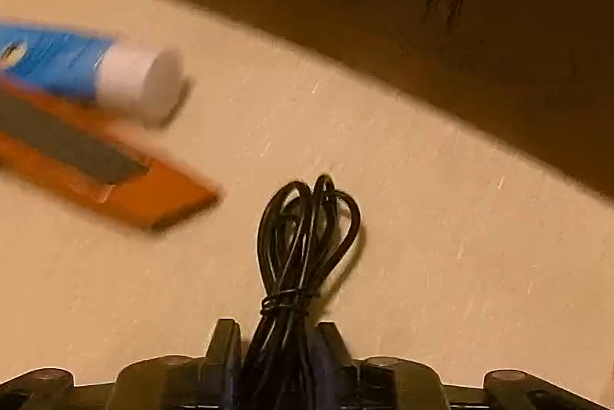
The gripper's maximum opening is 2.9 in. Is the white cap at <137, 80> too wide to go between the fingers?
nope
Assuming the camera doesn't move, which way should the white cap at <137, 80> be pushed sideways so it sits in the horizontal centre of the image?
right
